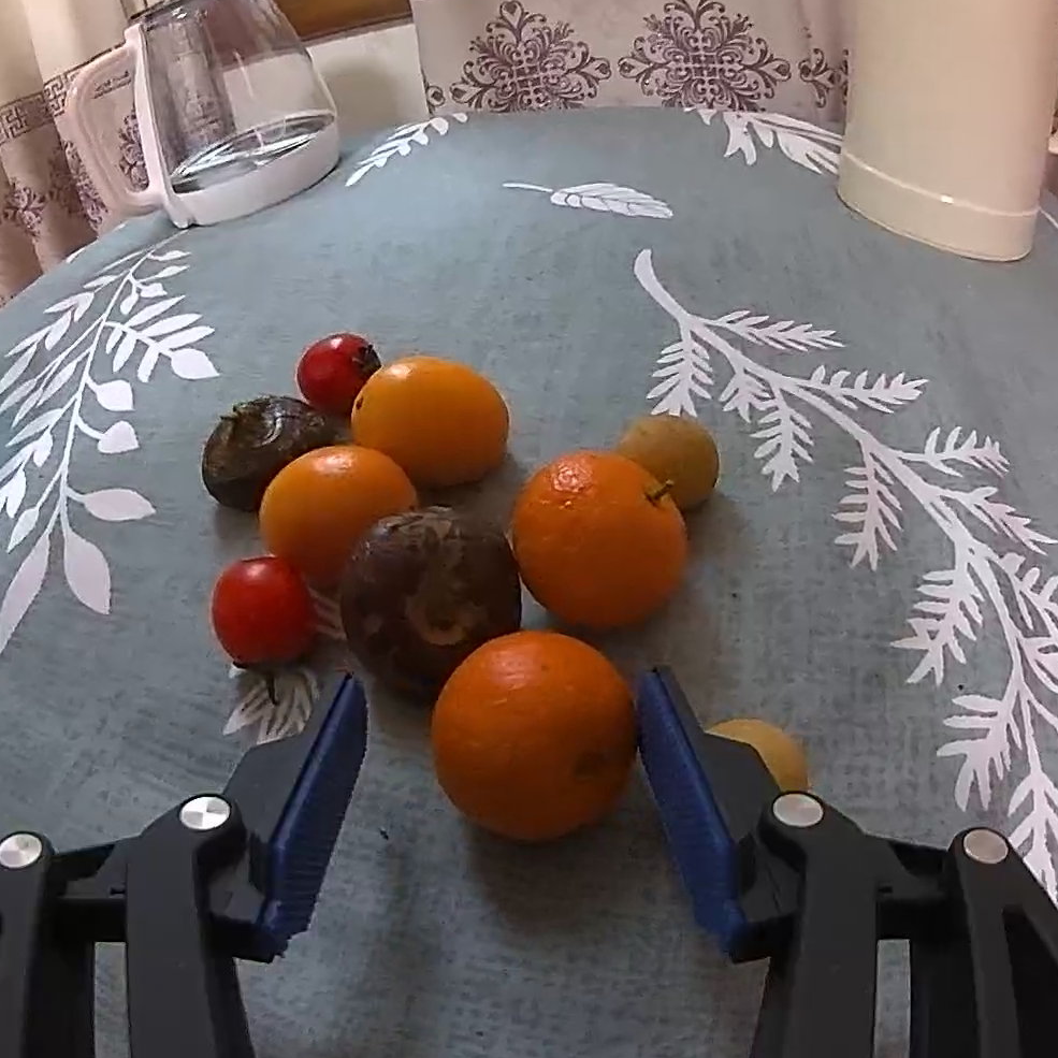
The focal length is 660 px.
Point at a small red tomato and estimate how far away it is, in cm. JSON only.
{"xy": [259, 609], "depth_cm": 14.7}
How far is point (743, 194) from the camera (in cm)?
31.5
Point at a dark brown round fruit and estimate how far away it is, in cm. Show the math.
Location: (432, 579)
Opposite edges: (354, 652), (501, 531)
Apparent size = sqrt((501 - 354)^2 + (652 - 531)^2) = 190 px
Actual size: about 4.2 cm
Depth = focal length * actual size / apparent size = 660 * 4.2 / 190 = 14.6 cm
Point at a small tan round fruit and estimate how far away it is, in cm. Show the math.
Location: (665, 444)
Opposite edges: (637, 419), (713, 487)
Apparent size = sqrt((713 - 637)^2 + (487 - 419)^2) = 102 px
Actual size: about 2.7 cm
Depth = focal length * actual size / apparent size = 660 * 2.7 / 102 = 17.5 cm
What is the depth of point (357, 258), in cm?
31.6
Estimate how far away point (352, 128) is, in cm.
60.7
